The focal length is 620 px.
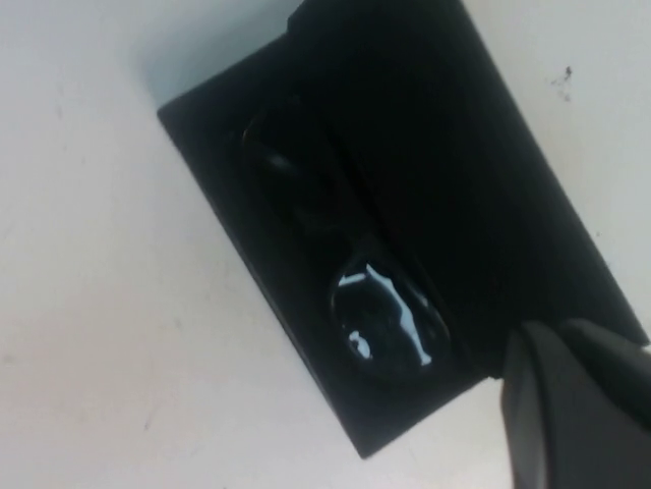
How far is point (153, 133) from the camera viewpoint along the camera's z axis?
0.28 meters

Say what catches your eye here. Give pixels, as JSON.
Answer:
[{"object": "glasses", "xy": [392, 321]}, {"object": "black case", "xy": [487, 182]}]

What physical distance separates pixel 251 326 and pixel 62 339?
84 mm

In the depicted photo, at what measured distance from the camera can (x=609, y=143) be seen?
0.30 meters

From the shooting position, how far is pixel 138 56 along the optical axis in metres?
0.28

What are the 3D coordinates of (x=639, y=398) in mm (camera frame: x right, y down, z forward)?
(46, 21, 91)

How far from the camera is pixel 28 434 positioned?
0.28 m

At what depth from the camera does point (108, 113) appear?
0.28 metres

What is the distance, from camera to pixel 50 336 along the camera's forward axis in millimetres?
279

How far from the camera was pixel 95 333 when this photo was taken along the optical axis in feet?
0.92

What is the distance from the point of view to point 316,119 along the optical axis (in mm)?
263

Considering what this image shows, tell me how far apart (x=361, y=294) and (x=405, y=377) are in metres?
0.04

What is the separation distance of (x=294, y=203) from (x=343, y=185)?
0.073 feet

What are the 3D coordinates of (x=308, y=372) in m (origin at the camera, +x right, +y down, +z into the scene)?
(-0.007, 0.053, 0.286)

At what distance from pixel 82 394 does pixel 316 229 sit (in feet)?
0.43
